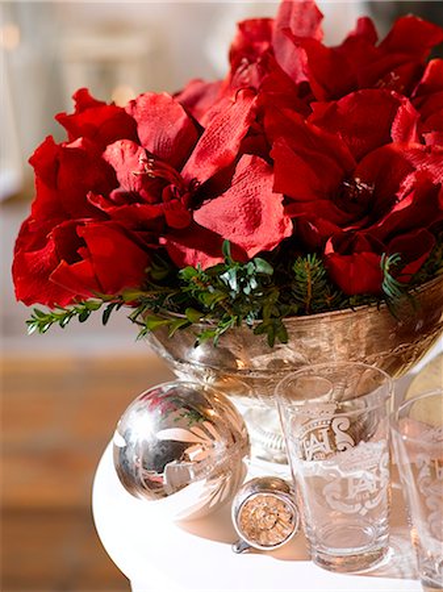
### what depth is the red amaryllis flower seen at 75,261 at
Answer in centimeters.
97.0 centimeters, roughly.

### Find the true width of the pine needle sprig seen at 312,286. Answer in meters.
Around 0.023 meters, I'd say.

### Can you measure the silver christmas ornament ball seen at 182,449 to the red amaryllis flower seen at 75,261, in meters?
~0.130 meters

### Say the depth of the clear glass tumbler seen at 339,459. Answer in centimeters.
Somewhere near 91.4 centimeters.

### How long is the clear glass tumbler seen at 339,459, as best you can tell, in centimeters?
My estimate is 11.8 centimeters.

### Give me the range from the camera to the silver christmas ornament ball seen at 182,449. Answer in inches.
37.9 inches or so.

